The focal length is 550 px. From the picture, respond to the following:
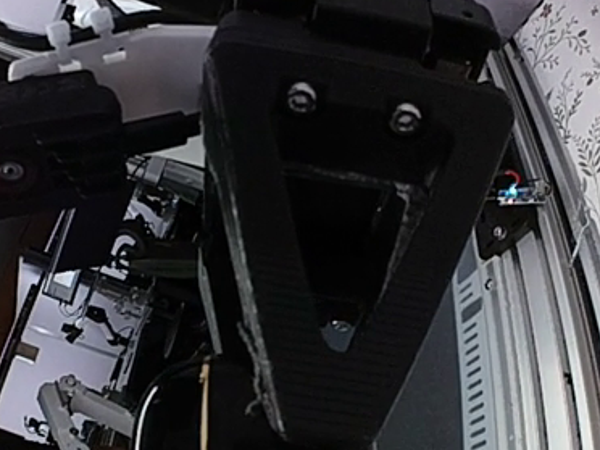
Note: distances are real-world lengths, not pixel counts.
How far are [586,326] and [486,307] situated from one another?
11.7 centimetres

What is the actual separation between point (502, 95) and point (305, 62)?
0.041m

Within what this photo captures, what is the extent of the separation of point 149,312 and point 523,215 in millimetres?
3019

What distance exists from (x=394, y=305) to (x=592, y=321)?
0.339 m

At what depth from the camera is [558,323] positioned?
0.388 meters

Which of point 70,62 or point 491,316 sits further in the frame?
point 491,316

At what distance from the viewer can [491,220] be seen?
1.581 ft

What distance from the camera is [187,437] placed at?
0.086 meters

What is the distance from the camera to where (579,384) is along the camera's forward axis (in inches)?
13.38

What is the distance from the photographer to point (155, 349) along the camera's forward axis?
10.477ft

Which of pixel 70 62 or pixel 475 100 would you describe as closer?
pixel 475 100

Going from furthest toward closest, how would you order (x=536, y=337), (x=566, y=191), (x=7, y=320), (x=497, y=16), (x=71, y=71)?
(x=7, y=320)
(x=497, y=16)
(x=566, y=191)
(x=536, y=337)
(x=71, y=71)

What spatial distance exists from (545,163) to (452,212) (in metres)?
0.418

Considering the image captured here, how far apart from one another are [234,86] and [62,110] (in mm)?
57

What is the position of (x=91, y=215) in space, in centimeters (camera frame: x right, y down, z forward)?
(-37.4, -1.8, 93.8)

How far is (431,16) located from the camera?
118 mm

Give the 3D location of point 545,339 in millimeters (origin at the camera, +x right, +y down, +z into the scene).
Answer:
(190, 86, 389)

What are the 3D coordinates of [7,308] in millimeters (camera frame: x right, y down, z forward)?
(-2069, 599, 3493)

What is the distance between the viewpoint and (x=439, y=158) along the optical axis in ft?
0.350

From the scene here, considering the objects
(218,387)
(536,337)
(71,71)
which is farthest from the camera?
(536,337)

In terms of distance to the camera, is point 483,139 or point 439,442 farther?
point 439,442

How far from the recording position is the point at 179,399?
9.0cm

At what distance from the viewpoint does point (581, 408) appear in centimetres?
33.0
